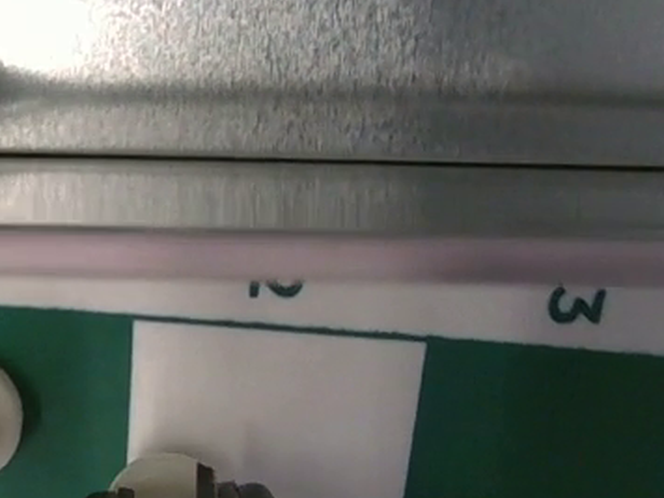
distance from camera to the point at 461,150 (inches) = 3.9
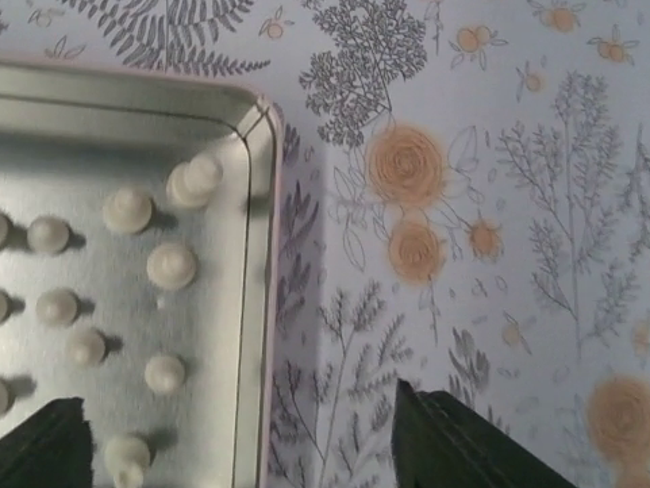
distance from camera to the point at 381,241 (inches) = 11.1
